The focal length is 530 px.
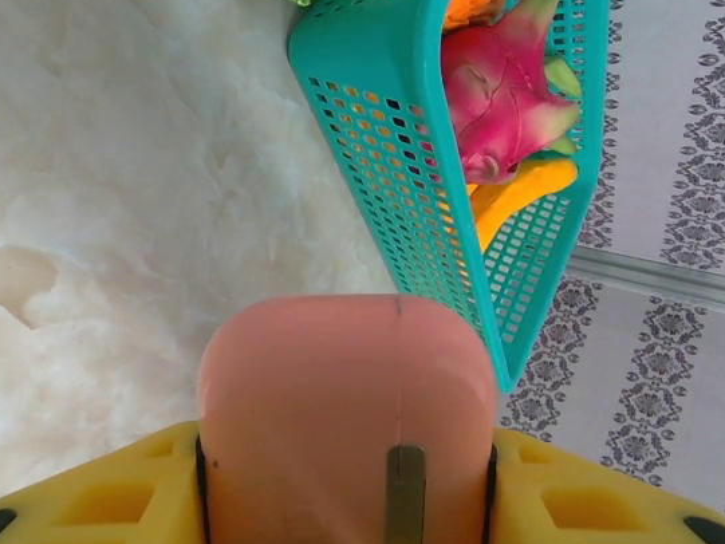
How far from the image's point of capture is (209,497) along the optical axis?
7.6 cm

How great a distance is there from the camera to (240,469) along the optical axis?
7.2 centimetres

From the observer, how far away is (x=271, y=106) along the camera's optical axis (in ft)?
0.909

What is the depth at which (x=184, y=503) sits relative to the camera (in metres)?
0.066

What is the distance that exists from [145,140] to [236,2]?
0.081 metres

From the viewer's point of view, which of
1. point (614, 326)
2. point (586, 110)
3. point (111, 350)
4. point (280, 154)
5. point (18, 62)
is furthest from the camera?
point (614, 326)

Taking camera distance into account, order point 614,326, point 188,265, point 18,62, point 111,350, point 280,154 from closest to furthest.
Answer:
point 18,62, point 111,350, point 188,265, point 280,154, point 614,326

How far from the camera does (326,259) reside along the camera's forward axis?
1.167 ft

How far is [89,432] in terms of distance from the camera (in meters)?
0.231

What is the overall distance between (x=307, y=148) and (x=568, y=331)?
59.8 centimetres

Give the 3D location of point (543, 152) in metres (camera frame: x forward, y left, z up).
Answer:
(0.469, -0.159, 0.106)

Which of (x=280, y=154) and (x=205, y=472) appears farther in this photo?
(x=280, y=154)

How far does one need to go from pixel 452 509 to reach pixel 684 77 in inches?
21.32

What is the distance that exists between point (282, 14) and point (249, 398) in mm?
248

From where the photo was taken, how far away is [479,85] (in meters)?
0.307

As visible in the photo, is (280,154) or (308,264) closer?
(280,154)

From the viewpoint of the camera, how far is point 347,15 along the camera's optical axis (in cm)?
24.1

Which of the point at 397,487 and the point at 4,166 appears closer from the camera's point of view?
the point at 397,487

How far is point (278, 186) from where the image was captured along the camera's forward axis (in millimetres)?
297

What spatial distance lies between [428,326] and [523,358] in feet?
1.329

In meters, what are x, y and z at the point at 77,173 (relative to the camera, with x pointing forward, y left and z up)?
(0.198, 0.111, 0.038)

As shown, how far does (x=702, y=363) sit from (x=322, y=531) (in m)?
0.775

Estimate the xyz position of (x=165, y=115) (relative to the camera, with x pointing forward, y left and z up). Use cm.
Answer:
(22.4, 8.6, 6.8)
